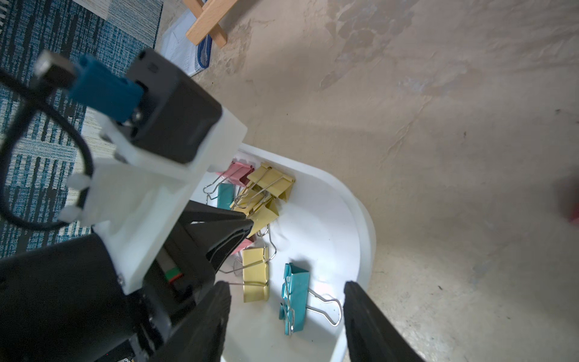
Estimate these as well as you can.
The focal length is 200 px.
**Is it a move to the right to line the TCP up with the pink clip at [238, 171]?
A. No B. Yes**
A.

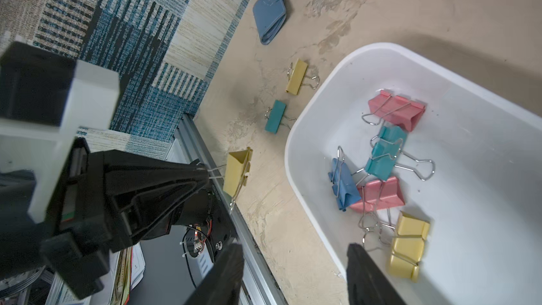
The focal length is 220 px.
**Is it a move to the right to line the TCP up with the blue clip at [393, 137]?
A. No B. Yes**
B.

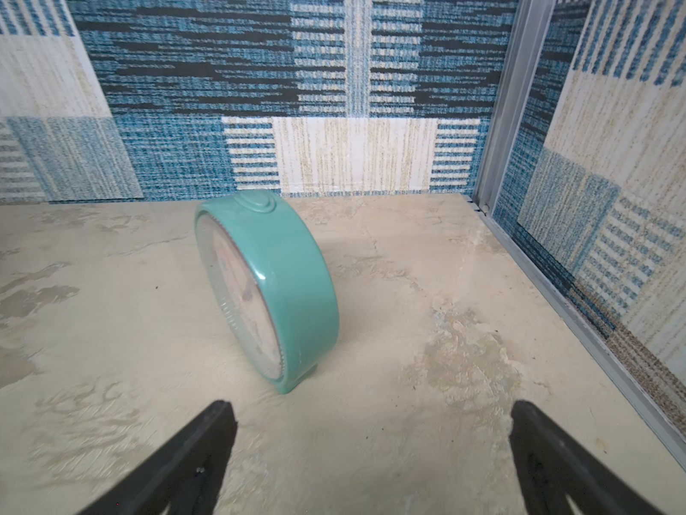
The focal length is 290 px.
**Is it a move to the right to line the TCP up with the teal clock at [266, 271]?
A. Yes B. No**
B.

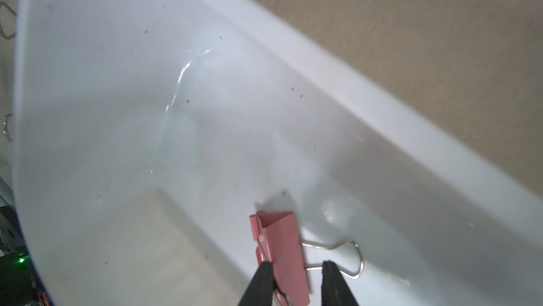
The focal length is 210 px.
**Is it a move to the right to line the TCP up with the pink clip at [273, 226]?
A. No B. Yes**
A.

